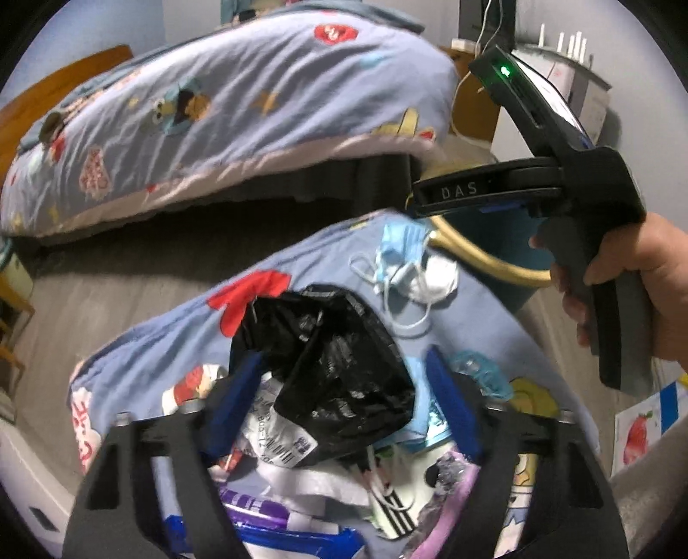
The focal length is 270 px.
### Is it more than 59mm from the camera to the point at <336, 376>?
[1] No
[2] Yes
2

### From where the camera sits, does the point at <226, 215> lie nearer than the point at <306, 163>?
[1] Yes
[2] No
2

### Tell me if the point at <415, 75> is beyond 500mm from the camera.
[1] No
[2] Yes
1

